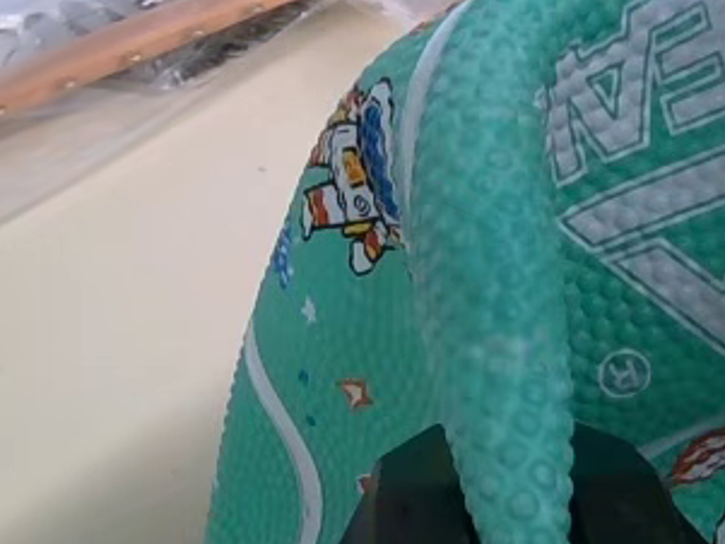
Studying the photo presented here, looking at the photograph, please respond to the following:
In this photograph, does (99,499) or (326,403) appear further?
(99,499)

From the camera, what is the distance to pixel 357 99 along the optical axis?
4.45 inches

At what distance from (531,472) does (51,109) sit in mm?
365

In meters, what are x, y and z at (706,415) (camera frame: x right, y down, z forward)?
(0.044, 0.018, 0.120)

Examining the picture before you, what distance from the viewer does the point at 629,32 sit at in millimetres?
102

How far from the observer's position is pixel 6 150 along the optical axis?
379mm

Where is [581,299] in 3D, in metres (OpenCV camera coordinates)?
(0.025, 0.003, 0.106)

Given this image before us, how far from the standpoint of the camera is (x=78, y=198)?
362 millimetres

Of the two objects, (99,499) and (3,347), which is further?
(3,347)

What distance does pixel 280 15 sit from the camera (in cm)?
44.5

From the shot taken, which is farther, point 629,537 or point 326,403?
point 326,403

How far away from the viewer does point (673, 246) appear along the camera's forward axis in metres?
0.109

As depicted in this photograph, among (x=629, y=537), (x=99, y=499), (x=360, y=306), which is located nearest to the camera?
(x=629, y=537)

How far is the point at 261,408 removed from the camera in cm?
12.8

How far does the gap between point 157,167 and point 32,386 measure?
0.121 meters

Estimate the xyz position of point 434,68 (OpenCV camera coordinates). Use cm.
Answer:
(0.6, -1.7, 8.3)

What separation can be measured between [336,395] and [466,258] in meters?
0.049

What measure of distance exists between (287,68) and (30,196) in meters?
0.125

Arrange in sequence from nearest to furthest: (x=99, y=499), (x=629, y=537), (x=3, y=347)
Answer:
(x=629, y=537), (x=99, y=499), (x=3, y=347)

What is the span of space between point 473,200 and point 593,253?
0.125 ft

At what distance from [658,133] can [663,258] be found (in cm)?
1.4

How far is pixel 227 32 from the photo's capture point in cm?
44.0

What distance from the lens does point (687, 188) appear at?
0.108 metres
